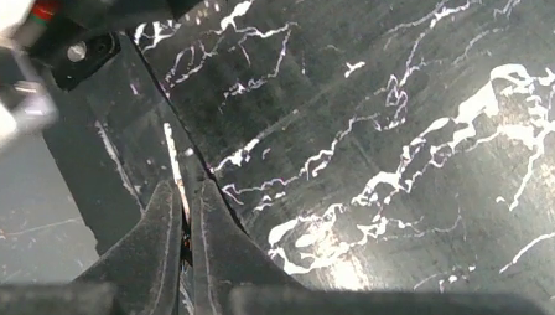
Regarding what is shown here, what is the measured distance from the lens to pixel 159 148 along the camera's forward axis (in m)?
0.43

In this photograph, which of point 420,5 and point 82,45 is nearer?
point 420,5

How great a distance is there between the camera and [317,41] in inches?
15.79

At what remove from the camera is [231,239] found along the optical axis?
0.10 meters

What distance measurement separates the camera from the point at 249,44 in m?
0.42

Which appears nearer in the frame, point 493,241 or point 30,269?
point 493,241

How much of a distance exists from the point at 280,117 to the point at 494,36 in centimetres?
15.1

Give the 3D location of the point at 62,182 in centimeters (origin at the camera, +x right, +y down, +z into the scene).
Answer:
(-19.1, 2.3, 45.6)

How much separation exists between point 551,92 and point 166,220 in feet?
1.04

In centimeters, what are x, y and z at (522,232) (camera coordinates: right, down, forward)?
(14.7, 4.5, 35.8)

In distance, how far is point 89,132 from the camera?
17.77 inches

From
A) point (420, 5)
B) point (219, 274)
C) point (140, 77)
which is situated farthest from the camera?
point (140, 77)

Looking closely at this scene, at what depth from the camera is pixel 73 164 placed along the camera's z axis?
17.88 inches

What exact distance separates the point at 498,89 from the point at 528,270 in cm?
11.3

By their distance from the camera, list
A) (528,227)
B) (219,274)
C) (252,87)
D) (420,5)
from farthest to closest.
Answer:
(252,87)
(420,5)
(528,227)
(219,274)

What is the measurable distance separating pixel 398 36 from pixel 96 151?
260 millimetres

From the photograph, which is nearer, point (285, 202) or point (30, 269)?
point (285, 202)

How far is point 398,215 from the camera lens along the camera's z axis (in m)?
0.38

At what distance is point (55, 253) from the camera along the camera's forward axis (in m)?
0.45

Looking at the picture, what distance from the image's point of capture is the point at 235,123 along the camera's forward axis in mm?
415

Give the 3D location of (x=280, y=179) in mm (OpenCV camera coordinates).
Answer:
(0, 16, 403)

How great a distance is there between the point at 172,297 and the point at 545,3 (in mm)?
360

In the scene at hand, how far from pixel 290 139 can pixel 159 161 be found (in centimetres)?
11.2
